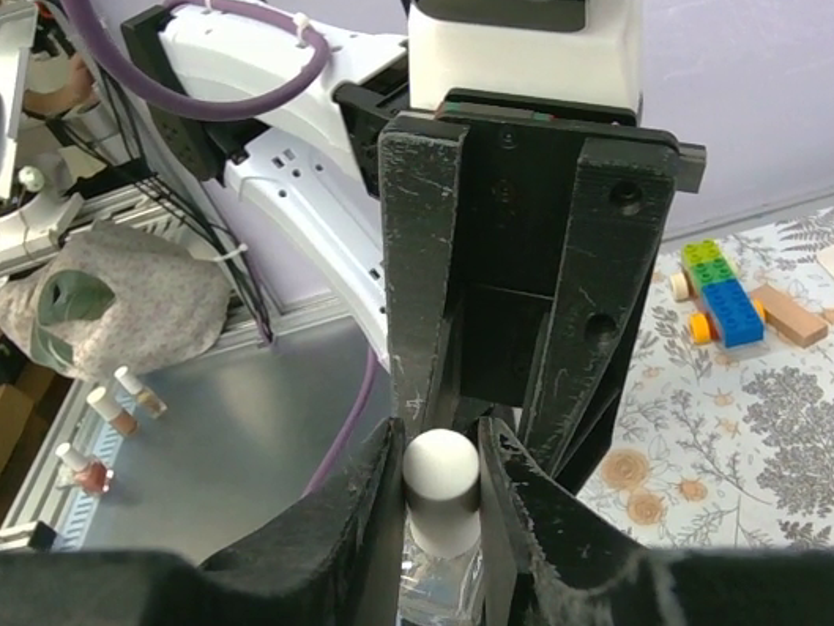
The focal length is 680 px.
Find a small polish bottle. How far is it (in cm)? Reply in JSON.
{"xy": [134, 385], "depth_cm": 76.2}
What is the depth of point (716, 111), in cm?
72.3
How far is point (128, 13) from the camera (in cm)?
63.1
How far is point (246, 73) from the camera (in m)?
0.38
